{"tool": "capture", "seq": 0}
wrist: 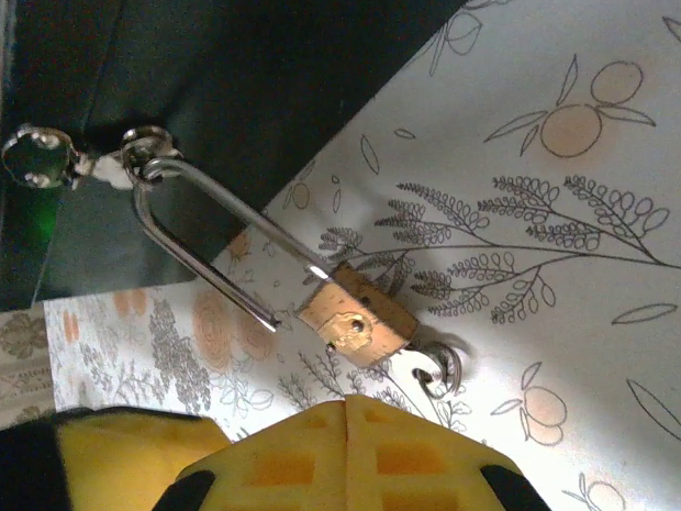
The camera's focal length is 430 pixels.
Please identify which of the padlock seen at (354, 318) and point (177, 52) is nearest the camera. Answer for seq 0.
point (177, 52)
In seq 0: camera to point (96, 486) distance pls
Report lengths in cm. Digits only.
10.5
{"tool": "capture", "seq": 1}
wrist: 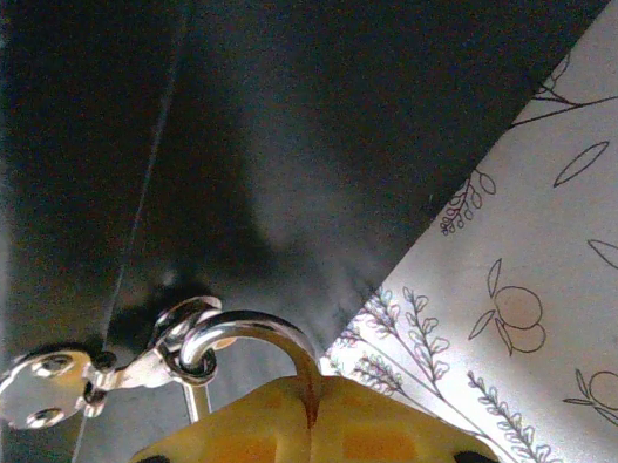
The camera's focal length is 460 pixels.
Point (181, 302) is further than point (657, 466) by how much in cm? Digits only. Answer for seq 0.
15.8
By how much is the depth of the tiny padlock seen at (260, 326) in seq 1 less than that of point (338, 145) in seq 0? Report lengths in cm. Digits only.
5.7
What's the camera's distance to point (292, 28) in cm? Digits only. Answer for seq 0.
9.4
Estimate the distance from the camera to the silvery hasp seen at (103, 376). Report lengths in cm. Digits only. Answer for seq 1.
8.4
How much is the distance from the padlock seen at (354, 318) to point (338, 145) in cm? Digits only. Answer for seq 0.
5.7
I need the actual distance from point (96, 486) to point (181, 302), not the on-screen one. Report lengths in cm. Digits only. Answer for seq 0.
14.0
